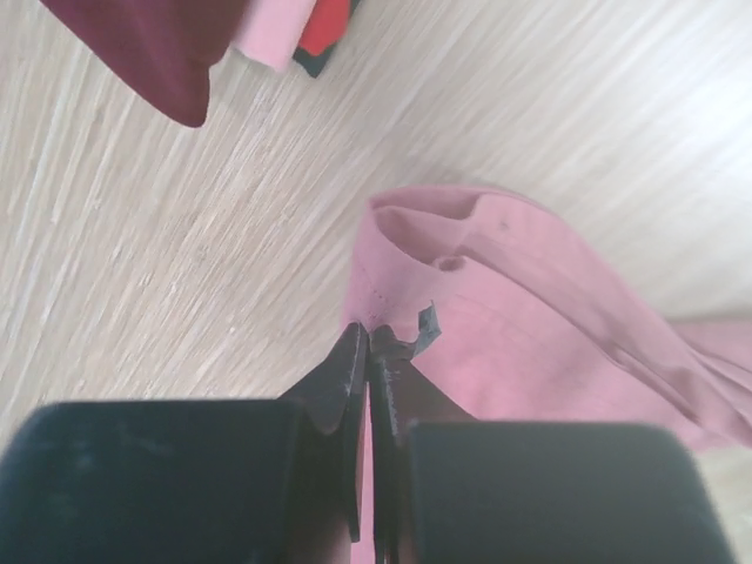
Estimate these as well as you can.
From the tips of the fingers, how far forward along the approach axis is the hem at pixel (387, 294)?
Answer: 2.3 cm.
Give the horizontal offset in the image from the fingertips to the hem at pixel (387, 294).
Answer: 0.7 cm right.
